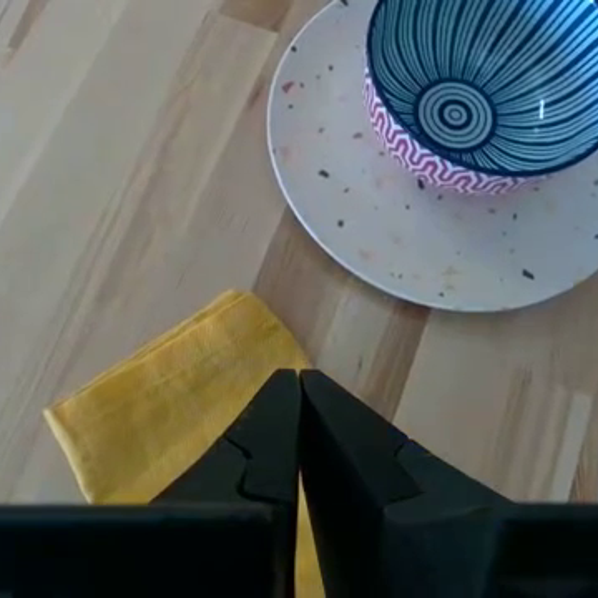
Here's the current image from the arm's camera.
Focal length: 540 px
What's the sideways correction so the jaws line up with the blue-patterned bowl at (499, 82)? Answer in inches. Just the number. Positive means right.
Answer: 4.7
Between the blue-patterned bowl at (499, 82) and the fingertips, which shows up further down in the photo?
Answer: the fingertips
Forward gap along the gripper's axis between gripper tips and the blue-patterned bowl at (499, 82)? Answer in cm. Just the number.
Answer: 21.5
